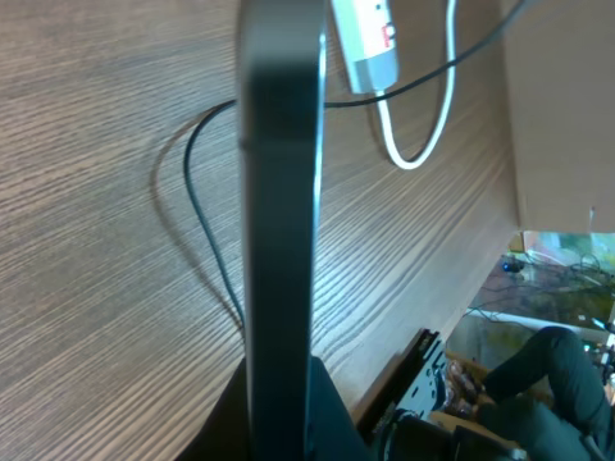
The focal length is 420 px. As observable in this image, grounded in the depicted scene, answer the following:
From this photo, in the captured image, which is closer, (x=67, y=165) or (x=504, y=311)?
(x=67, y=165)

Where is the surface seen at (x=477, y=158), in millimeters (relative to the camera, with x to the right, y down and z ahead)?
(253, -108, 637)

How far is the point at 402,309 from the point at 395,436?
14.1 centimetres

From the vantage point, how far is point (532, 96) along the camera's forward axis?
0.695 metres

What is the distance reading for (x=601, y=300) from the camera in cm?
206.1

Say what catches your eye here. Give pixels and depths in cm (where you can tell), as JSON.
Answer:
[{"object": "charger cable", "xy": [212, 243]}, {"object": "socket", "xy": [365, 46], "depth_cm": 37.7}]

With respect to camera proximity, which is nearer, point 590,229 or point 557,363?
point 590,229

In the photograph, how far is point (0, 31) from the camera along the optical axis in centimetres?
19.6

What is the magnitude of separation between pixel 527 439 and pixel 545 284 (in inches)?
45.16

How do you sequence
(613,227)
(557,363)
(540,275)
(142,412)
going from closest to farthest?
(142,412), (613,227), (557,363), (540,275)

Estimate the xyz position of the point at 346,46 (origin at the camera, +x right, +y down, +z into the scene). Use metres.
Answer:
(0.035, -0.169, 0.385)

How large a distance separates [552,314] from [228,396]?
254.8 cm

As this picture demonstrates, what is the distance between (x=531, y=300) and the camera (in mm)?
2332

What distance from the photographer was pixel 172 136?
268 millimetres

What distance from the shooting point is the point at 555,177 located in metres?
0.735

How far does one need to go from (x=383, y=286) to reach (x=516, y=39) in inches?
18.94

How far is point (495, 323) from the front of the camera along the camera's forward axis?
2253 mm

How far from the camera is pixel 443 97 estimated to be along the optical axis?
543mm
